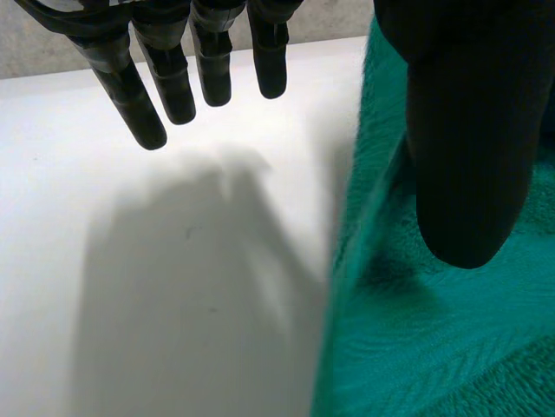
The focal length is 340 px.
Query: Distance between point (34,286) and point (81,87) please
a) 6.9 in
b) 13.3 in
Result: b)
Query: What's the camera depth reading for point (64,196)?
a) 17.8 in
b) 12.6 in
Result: b)
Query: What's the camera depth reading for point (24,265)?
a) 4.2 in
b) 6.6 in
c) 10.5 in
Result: c)
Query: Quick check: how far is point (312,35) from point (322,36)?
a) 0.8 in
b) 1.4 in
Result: a)
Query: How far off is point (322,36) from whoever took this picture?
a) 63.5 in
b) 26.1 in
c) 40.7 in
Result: b)
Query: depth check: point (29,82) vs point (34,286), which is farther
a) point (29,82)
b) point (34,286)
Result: a)
